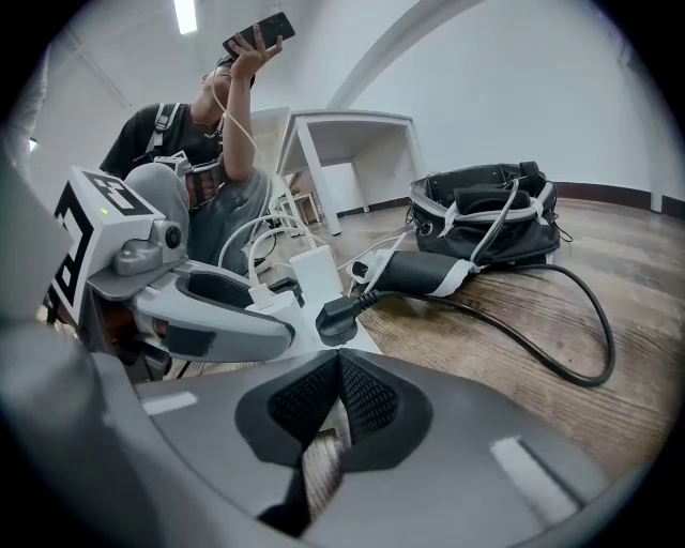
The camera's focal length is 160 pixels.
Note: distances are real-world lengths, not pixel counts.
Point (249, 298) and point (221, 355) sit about 6.7 cm from each other.
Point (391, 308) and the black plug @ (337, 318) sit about 9.0 cm from each other.
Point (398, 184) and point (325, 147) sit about 80.6 cm from each other.
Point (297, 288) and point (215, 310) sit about 15.8 cm from each other.
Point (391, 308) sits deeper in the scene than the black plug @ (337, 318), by 6.1 cm.
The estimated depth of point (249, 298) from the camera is 13.6 cm.
